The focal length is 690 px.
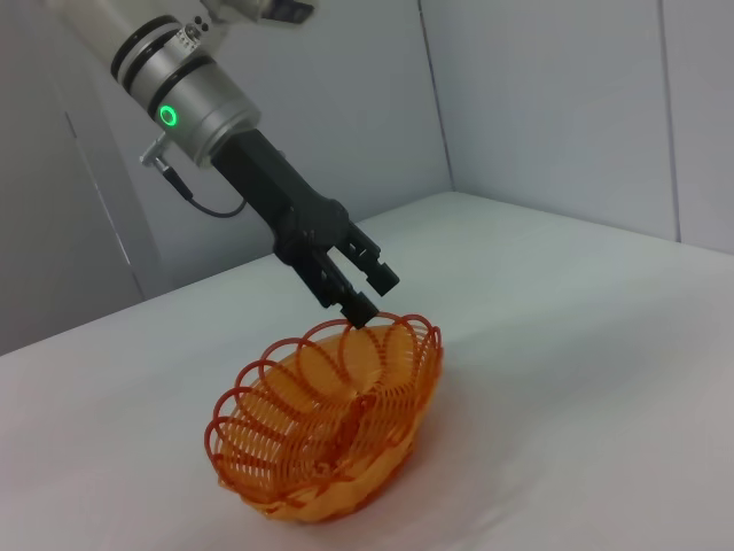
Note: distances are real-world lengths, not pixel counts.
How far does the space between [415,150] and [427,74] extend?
0.10m

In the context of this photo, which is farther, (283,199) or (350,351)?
(350,351)

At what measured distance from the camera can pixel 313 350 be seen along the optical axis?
1.577 feet

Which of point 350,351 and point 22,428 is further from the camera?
point 22,428

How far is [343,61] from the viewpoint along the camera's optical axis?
850mm

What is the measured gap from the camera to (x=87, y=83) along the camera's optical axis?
0.79 m

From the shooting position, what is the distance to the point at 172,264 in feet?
2.84

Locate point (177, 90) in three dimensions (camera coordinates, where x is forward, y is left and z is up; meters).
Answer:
(0.394, 0.111, 0.105)

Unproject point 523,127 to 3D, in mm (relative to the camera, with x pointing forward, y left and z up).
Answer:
(746, -160, 160)

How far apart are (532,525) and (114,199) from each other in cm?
83.6

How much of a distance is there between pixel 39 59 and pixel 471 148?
2.089 feet

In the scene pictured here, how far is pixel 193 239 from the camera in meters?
0.86

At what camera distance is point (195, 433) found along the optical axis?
1.639 ft

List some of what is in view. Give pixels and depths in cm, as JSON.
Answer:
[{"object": "basket", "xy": [326, 431], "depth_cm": 43.7}, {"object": "grey wall", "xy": [552, 92], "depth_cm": 68.1}]

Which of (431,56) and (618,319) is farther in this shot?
(431,56)

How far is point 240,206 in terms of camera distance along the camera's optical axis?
2.832 feet

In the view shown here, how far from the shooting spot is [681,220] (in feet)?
1.93

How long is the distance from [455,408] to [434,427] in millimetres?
23
